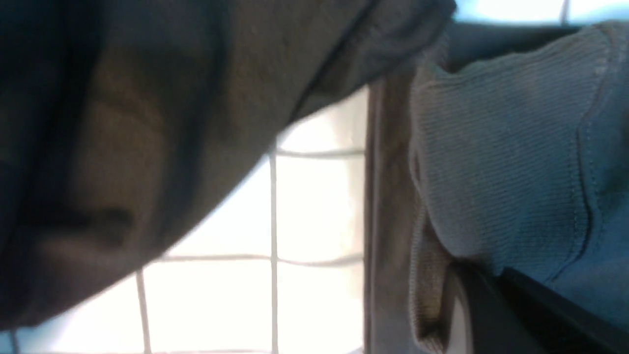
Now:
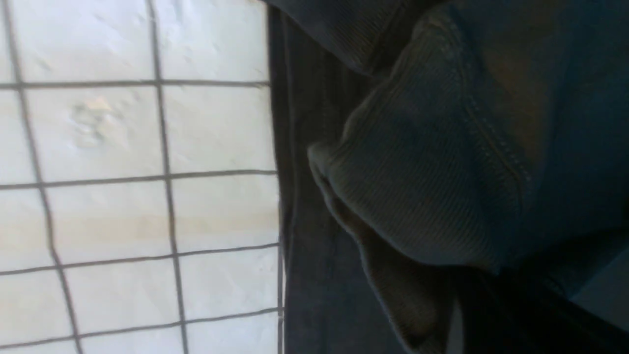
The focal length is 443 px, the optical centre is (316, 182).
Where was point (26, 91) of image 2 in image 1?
out of view
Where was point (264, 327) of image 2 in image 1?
out of view
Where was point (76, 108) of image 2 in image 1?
out of view
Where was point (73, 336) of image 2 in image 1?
out of view
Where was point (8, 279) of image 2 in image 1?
out of view
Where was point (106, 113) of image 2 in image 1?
out of view
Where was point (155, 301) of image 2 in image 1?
out of view
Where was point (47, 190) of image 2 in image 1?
out of view
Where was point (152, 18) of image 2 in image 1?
out of view
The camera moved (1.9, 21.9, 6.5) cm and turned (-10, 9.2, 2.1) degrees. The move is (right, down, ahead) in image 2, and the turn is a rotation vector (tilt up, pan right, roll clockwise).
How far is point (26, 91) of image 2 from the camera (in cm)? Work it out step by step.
In image 1: out of view, so can't triangulate
Estimated depth ~ 16.1 cm
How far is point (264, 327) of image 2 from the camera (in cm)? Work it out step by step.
In image 1: out of view, so can't triangulate
Estimated depth ~ 23.1 cm
